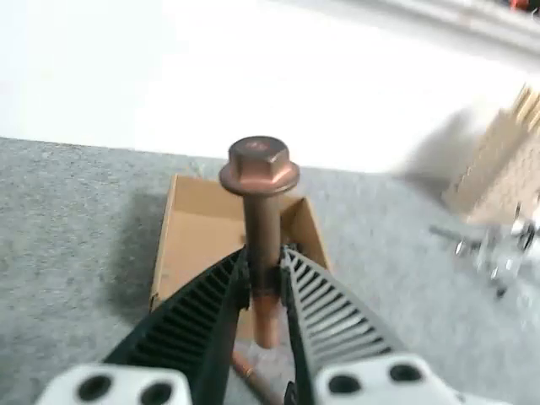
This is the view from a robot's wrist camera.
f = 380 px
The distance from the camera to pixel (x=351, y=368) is 7.5 centimetres.
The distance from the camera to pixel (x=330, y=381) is 7.3 centimetres.
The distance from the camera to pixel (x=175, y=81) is 45.6 centimetres.
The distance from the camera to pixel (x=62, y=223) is 35.0 centimetres.
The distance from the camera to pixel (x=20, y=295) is 28.4 centimetres.
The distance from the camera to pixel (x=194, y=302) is 10.0 centimetres.
